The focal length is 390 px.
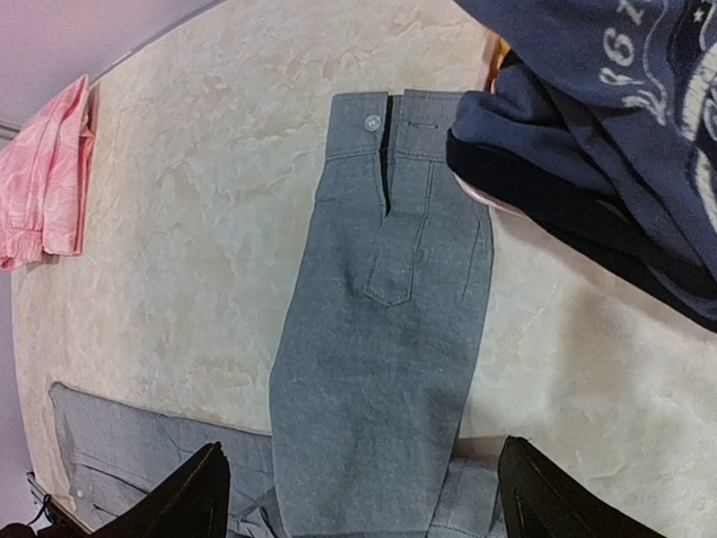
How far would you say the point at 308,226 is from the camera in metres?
0.277

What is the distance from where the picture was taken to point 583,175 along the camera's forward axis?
12.0cm

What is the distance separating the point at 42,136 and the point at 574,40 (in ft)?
1.895

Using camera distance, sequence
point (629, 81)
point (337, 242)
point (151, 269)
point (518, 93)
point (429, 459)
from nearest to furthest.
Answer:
point (629, 81), point (518, 93), point (429, 459), point (337, 242), point (151, 269)

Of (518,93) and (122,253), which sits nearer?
(518,93)

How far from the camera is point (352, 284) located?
25.6 centimetres

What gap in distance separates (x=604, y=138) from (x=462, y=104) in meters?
0.053

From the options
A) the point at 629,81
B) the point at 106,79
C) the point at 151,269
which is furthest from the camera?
the point at 106,79

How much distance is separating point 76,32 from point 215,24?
228mm

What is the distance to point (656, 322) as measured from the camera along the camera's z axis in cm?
18.4

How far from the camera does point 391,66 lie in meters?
0.258

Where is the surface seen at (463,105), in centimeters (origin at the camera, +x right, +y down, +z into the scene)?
(3.8, -5.9, 12.7)

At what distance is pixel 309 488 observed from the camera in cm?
22.7

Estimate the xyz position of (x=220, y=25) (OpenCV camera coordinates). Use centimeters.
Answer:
(-14.5, -25.6, 33.3)

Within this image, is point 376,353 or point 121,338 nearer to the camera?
point 376,353

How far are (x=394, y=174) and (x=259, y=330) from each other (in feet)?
0.508

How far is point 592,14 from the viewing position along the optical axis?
89mm

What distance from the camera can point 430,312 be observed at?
0.239 meters

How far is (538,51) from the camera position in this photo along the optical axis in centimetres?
10.0

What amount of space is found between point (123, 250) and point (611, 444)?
471 millimetres

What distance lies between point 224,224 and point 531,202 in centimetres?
25.2

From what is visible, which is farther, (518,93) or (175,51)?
(175,51)

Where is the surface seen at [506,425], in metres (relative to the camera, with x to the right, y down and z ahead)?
(0.093, 0.099, 0.218)
